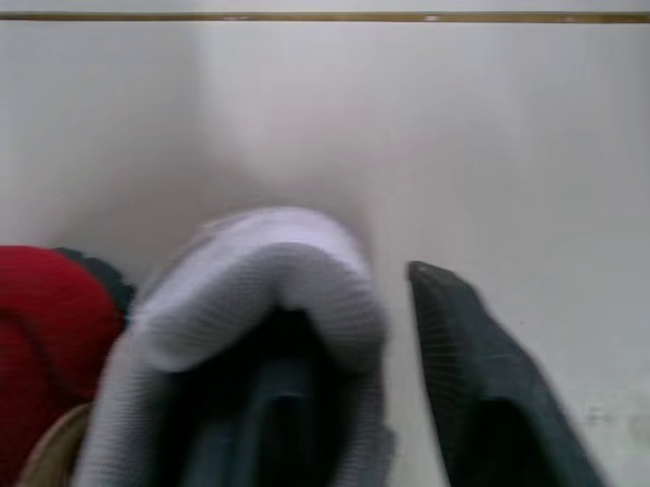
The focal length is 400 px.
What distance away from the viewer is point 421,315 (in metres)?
0.08

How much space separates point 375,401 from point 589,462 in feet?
0.10

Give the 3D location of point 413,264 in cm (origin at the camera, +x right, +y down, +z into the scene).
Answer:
(2.0, 0.5, 9.2)

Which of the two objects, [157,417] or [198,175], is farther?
[198,175]

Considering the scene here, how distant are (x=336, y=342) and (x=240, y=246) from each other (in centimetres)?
2.2

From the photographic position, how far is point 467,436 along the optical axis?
61 millimetres

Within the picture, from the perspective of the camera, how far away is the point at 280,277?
0.207 feet

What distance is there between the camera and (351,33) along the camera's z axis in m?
0.11

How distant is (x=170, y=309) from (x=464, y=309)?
0.05 m

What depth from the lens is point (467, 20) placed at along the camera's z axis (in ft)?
0.36

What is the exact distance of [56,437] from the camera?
6.8cm

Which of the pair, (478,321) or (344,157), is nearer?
(478,321)

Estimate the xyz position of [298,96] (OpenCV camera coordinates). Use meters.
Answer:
(-0.008, -0.040, 0.108)

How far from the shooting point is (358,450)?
0.07 m

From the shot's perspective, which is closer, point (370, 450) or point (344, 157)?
point (370, 450)

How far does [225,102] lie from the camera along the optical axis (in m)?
0.11

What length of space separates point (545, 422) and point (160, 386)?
56mm

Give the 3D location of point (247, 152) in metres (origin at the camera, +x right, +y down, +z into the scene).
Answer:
(-0.022, -0.024, 0.107)

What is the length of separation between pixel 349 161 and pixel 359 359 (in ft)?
0.18

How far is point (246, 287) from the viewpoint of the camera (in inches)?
2.43

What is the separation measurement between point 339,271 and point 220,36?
0.08 metres
